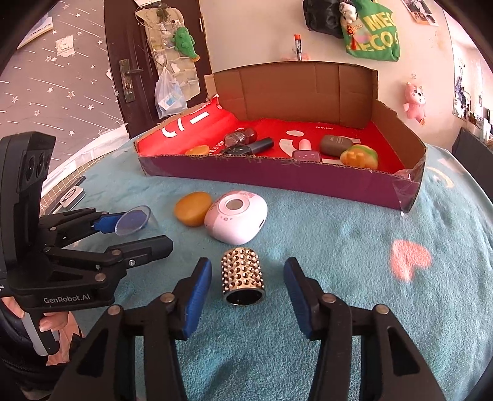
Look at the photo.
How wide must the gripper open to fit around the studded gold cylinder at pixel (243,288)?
2.3 cm
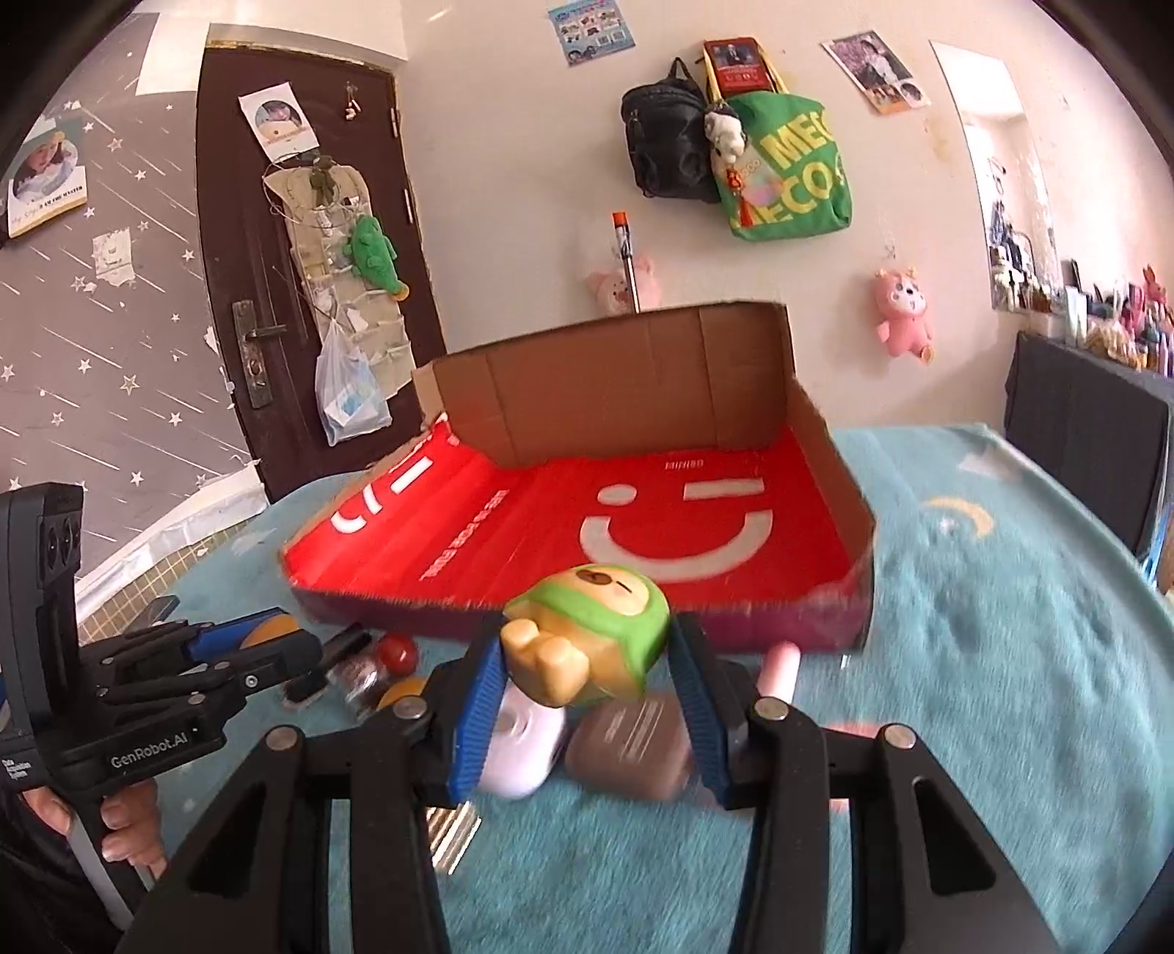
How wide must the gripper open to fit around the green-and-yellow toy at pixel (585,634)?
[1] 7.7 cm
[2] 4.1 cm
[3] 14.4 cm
[2]
